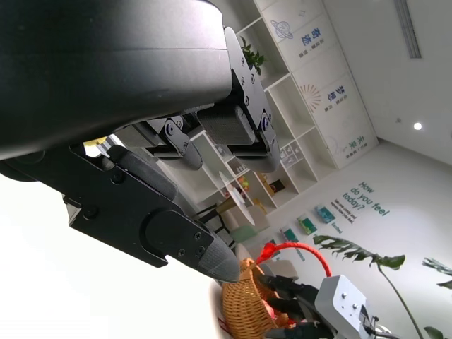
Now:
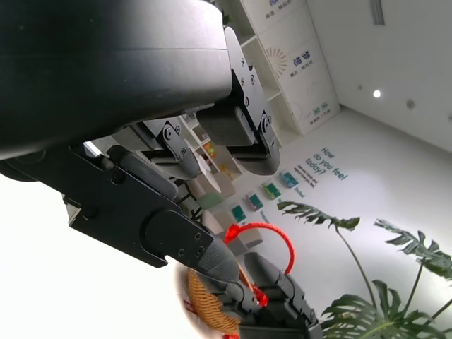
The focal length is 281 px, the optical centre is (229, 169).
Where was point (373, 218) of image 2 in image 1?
[420, 257]
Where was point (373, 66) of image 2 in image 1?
[411, 98]
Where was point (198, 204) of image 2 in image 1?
[231, 237]
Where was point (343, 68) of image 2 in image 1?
[379, 101]
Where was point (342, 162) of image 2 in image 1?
[382, 196]
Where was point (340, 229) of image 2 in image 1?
[383, 268]
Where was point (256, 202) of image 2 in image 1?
[290, 237]
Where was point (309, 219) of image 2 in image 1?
[348, 256]
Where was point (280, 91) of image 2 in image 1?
[315, 125]
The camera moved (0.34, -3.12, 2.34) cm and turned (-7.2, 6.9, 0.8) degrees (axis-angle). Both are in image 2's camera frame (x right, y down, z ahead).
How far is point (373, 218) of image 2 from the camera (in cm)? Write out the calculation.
Same point in image 1: (420, 257)
Lens distortion: small
Corrected for the turn = (420, 257) rotated by (7.2, -6.9, -0.8) degrees = (370, 213)
Parallax in y = 213 - 218 = -5 px, too small to triangulate
Depth ≈ 282.0 cm
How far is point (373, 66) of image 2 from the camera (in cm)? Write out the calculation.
Same point in image 1: (411, 98)
Lens distortion: small
Corrected for the turn = (411, 98) rotated by (7.2, -6.9, -0.8) degrees = (371, 63)
Parallax in y = 63 - 66 = -3 px, too small to triangulate
Depth ≈ 308.5 cm
